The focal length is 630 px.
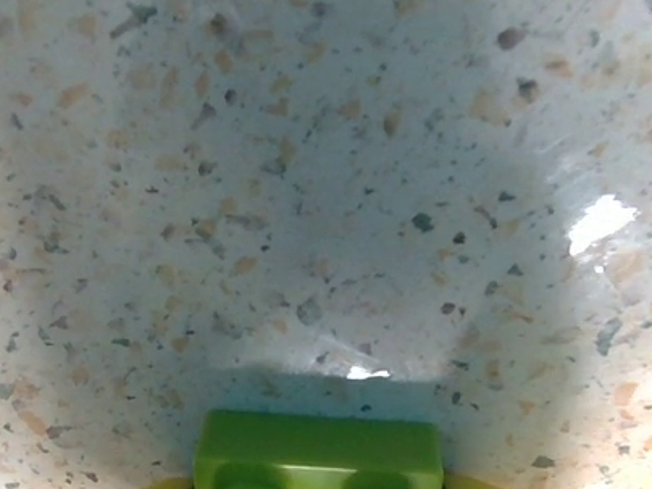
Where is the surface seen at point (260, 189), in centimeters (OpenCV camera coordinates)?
(-0.7, -0.6, 7.2)

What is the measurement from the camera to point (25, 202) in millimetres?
74

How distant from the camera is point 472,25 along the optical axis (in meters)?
0.064

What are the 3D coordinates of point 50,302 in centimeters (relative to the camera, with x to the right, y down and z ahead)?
(-3.5, 0.7, 8.0)

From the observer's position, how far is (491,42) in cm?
6.4

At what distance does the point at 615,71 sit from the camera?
0.213 ft

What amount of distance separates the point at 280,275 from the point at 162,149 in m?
0.020

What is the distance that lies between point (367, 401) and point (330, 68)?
43 mm

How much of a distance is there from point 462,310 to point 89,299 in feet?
0.153

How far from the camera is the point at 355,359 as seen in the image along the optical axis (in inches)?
3.18

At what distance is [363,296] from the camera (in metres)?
0.077

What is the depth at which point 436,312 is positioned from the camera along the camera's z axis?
0.254ft

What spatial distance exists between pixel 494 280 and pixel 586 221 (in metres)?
0.012

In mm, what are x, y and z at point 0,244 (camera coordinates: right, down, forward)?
(-40, 0, 76)

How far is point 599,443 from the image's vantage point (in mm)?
85

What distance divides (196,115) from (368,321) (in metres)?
0.032

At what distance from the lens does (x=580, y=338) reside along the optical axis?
78 mm

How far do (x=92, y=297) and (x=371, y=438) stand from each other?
0.040 metres
